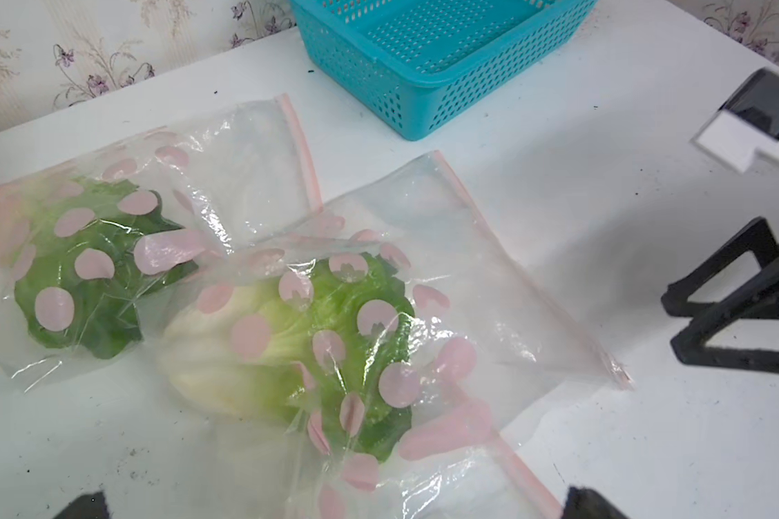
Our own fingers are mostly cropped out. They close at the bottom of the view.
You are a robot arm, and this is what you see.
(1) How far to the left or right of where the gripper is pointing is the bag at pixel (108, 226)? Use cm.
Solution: Left: 15.2 cm.
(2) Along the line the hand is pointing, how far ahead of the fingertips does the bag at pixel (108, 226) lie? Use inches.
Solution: 8.7 in.
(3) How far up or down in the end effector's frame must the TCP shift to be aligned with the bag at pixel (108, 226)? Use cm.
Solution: Down: 3.7 cm.
